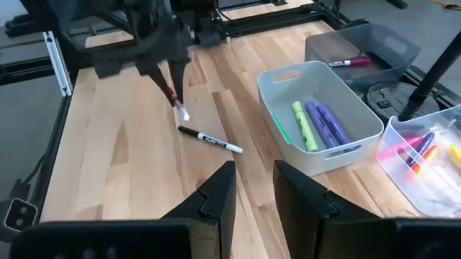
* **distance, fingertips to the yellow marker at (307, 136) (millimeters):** 319
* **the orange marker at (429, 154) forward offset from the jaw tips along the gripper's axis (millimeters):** 244
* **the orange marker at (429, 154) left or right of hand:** right
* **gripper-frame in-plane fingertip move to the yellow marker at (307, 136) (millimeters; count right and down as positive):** 117, 98
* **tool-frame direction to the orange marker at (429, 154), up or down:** down
